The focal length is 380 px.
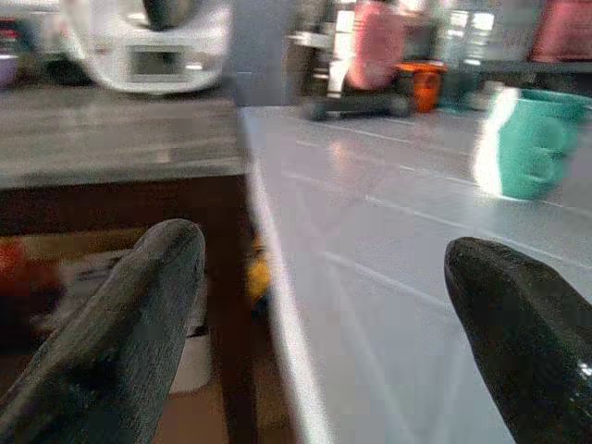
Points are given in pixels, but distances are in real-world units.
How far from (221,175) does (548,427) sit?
0.41 meters

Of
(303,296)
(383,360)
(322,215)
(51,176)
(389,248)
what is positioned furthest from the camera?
(51,176)

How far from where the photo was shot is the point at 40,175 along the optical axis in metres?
0.40

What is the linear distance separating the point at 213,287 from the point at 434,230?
358 millimetres

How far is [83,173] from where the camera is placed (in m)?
0.41

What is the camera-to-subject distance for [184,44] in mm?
757

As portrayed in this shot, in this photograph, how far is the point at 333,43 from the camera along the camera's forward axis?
2.600 ft

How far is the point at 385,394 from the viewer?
167 millimetres

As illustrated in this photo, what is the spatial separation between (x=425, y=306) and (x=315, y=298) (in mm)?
65

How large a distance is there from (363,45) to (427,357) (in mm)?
615

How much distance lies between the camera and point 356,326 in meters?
0.20

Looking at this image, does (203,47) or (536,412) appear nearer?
(536,412)

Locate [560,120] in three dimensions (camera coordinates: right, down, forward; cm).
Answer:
(21.6, -8.2, 30.4)

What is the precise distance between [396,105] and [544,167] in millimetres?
362

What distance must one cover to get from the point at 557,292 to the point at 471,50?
75.1 cm

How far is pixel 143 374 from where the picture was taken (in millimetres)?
66

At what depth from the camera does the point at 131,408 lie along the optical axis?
6.3 centimetres

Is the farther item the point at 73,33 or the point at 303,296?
the point at 73,33

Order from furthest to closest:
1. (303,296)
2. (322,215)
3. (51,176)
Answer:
(51,176)
(322,215)
(303,296)

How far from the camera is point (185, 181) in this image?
439mm

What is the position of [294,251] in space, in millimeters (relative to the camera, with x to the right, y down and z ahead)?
(-2, 22, 272)

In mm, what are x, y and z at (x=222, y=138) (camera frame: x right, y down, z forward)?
(-105, -115, 522)
